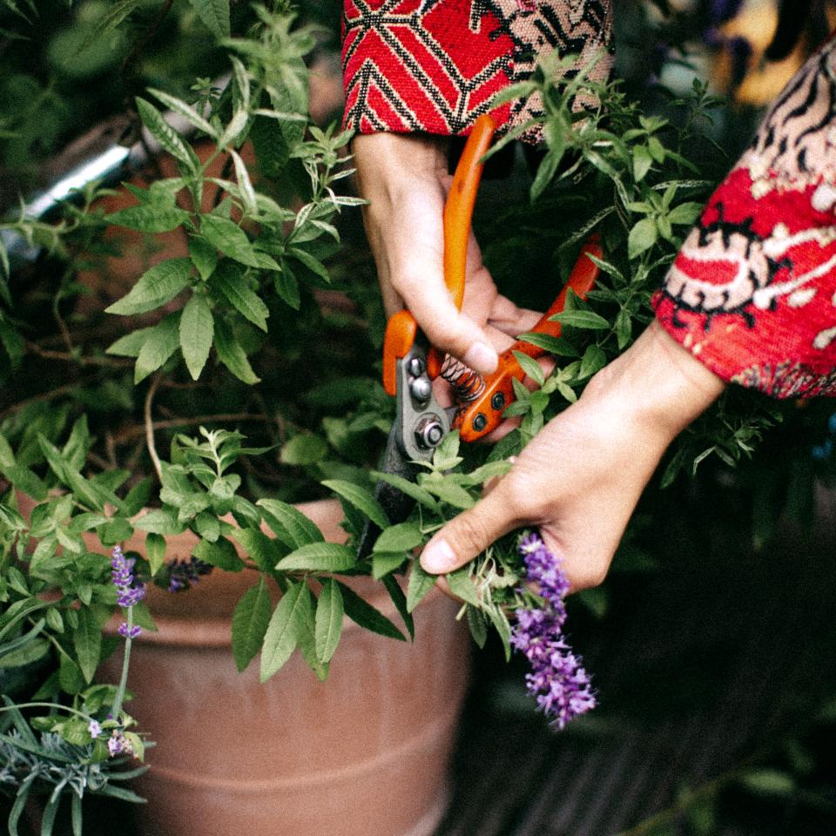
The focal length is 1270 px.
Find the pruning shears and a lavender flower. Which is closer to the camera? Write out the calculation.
Pruning shears: at (431, 362), depth ~ 55.6 cm
Lavender flower: at (549, 640), depth ~ 49.7 cm
Comparison: 49.7 < 55.6
Closer to the camera: lavender flower
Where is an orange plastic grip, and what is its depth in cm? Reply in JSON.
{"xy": [451, 254], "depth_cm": 55.2}
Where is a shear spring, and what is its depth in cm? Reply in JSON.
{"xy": [462, 380], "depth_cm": 57.3}
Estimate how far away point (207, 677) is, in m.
0.648
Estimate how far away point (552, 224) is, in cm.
63.8
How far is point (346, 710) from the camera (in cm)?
67.2
